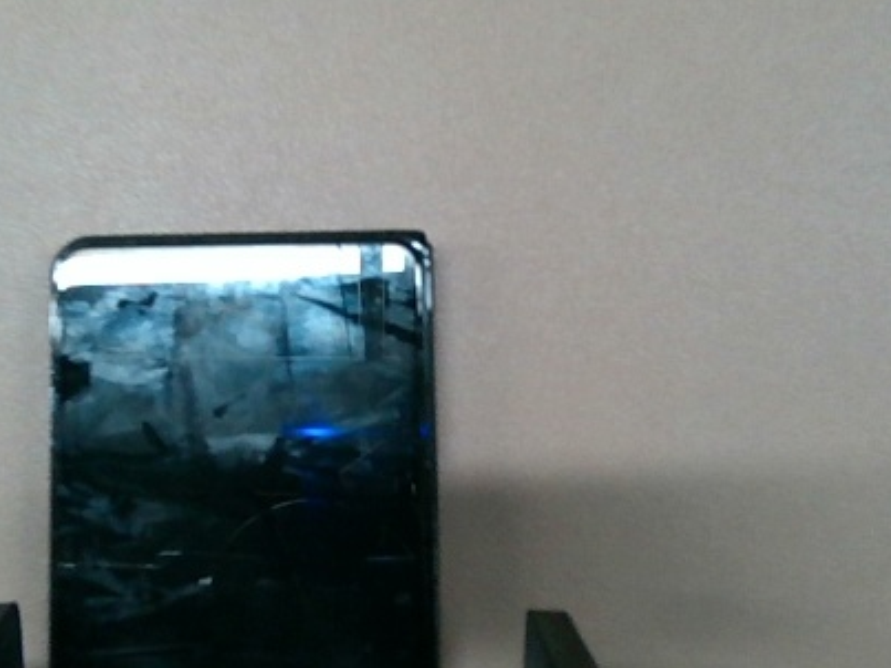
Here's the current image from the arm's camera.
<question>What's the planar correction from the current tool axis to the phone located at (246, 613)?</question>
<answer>About 0.6cm left and 0.8cm up.</answer>
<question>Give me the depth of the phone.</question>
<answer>About 15.4cm from the camera.</answer>
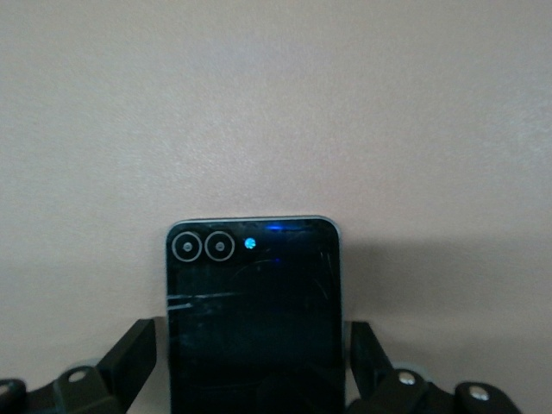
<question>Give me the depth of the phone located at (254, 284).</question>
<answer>About 13.4cm from the camera.</answer>
